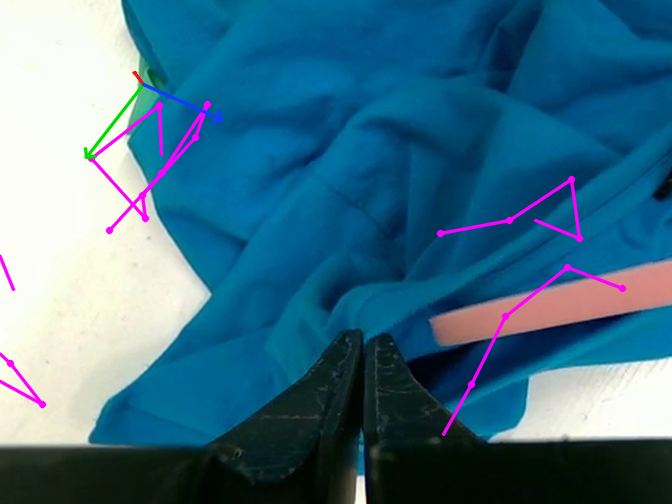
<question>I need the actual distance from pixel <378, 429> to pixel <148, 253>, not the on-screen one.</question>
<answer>Approximately 23.9 cm.</answer>
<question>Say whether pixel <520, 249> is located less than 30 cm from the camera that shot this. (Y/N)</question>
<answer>Y.</answer>
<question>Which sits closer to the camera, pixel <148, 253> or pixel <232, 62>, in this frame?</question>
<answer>Pixel <232, 62>.</answer>
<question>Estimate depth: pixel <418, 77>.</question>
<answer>Approximately 23.6 cm.</answer>
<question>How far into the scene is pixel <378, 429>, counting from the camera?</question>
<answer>Approximately 8.2 cm.</answer>
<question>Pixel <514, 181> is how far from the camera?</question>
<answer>Approximately 19.5 cm.</answer>
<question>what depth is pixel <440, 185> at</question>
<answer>Approximately 21.6 cm.</answer>
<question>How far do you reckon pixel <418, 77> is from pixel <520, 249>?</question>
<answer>Approximately 9.2 cm.</answer>
